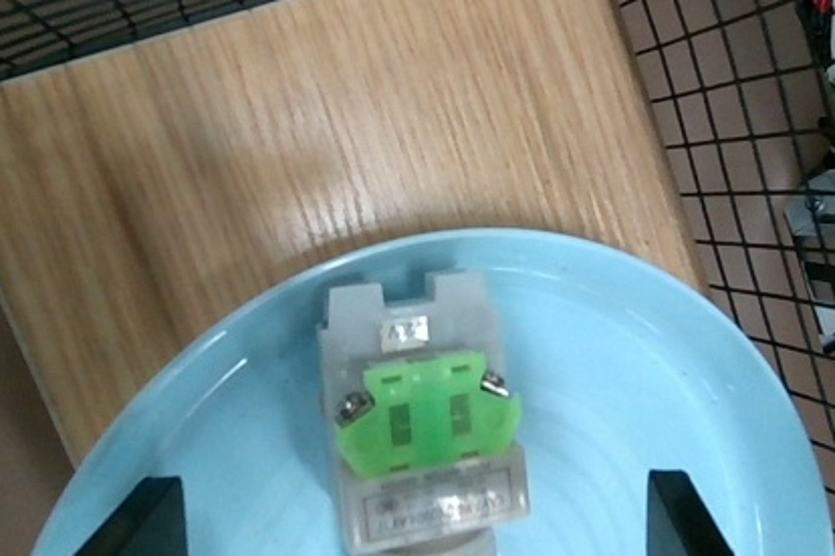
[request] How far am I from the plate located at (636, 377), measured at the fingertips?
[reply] About 5.9 centimetres.
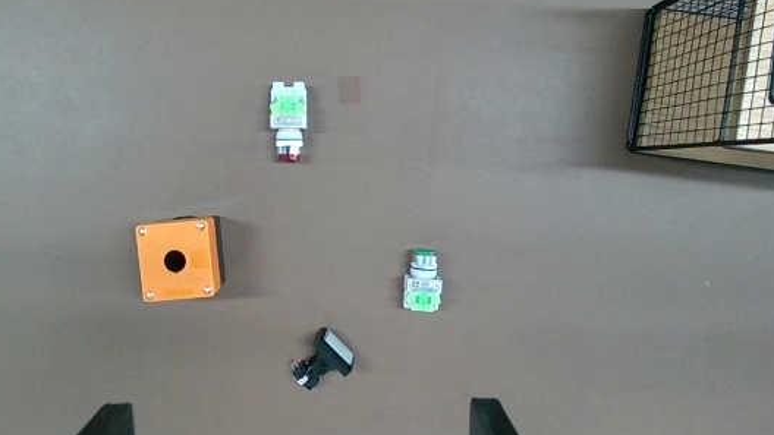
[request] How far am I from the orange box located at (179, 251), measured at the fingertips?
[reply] About 42.7 centimetres.
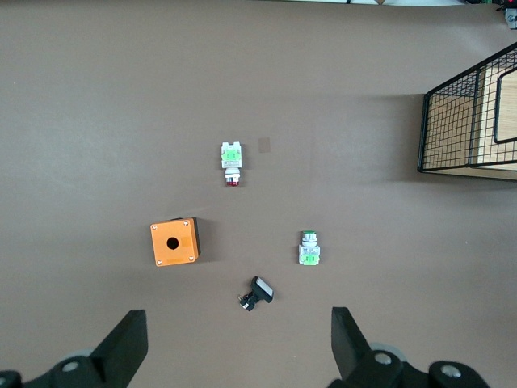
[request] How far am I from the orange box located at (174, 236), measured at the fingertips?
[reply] About 42.2 centimetres.
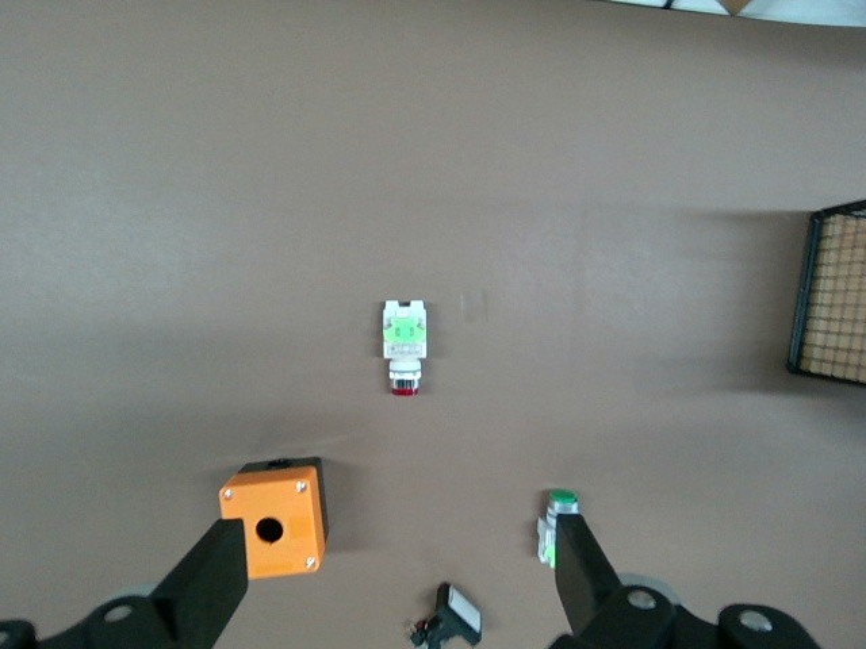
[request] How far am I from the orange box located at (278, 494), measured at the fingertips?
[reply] About 28.5 centimetres.
